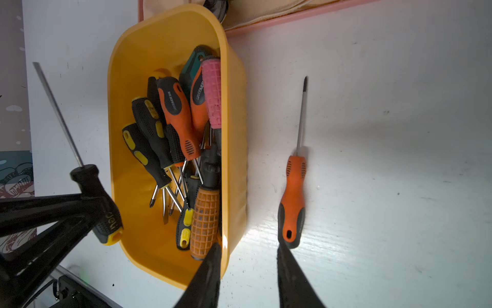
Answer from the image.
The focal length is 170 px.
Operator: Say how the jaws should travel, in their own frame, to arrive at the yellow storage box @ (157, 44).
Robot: In the gripper frame, the offset from the fingertips to the yellow storage box @ (157, 44) is 10 cm left, 10 cm up and 17 cm forward.
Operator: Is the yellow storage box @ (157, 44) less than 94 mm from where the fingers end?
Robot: No
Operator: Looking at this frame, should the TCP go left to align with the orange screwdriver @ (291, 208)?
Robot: No
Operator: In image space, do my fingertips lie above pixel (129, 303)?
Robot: Yes.
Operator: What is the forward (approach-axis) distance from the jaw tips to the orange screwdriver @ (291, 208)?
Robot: It's 6 cm.
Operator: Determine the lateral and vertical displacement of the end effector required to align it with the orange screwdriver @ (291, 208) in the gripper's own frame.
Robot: It's 4 cm right and 3 cm down in the gripper's frame.
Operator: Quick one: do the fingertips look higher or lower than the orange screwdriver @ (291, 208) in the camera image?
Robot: The fingertips are lower in the camera image.
